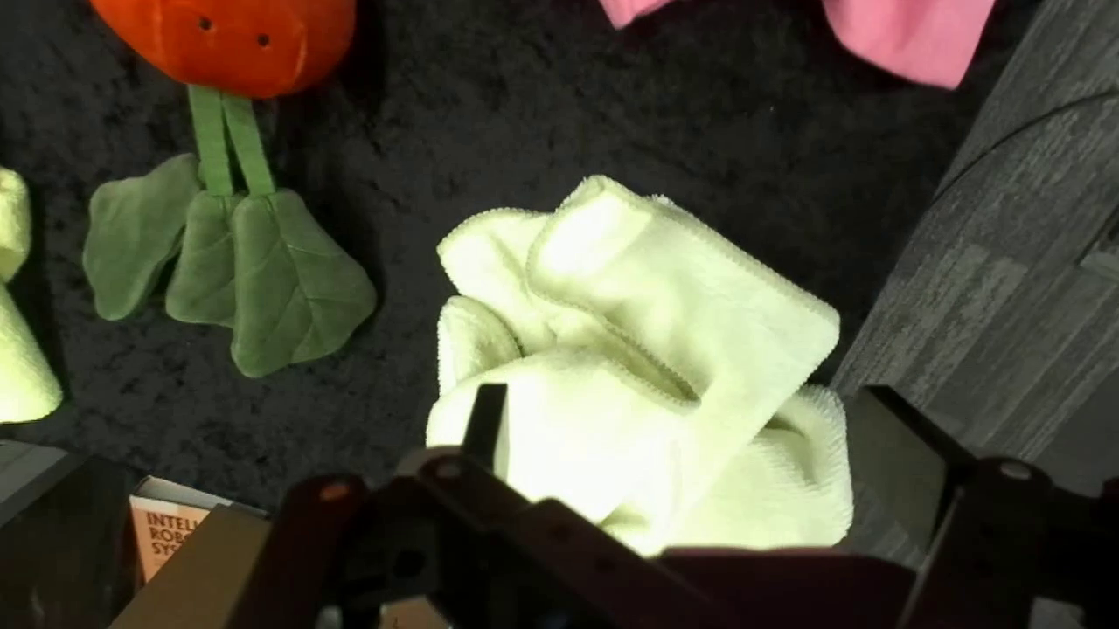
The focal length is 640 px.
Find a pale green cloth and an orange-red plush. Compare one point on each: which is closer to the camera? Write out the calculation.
Pale green cloth: at (654, 343), depth ≈ 25.6 cm
Orange-red plush: at (254, 49), depth ≈ 20.1 cm
Compare the depths: 20.1 < 25.6
Answer: orange-red plush
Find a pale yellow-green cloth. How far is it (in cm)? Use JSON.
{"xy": [29, 385], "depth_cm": 32.9}
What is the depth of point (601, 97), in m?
0.259
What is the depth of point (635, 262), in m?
0.262
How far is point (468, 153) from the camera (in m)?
0.273
